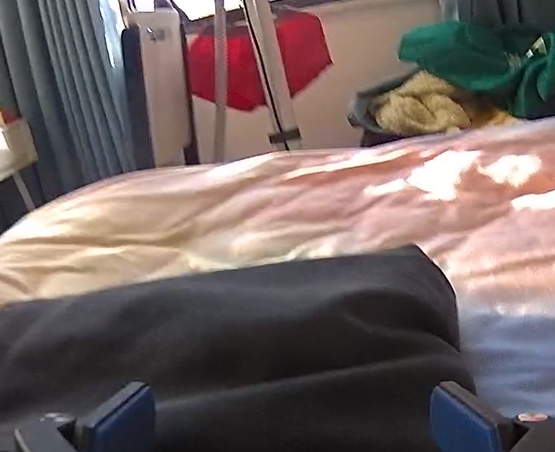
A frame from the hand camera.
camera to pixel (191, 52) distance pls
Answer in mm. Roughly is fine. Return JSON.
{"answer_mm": 1404}
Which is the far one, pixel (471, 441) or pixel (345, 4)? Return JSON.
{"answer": "pixel (345, 4)"}
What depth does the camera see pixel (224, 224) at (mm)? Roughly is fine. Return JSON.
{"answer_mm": 556}
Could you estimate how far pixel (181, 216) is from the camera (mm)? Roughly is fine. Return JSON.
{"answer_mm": 591}
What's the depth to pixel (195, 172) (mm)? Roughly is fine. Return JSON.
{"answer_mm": 682}
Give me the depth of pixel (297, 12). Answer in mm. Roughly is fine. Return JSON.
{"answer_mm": 1376}
